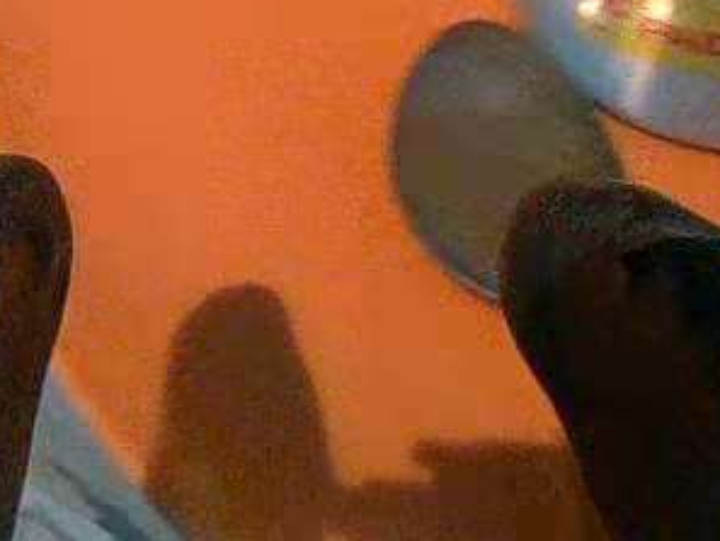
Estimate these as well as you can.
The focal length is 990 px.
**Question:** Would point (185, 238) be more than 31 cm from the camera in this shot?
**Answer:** No.

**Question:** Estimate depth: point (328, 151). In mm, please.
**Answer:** 181 mm.

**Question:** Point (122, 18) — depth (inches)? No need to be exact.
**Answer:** 8 in.

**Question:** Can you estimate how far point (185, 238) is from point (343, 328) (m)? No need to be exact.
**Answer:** 0.03 m.

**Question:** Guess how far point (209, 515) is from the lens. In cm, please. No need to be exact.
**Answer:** 14 cm.

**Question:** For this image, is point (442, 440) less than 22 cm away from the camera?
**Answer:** Yes.

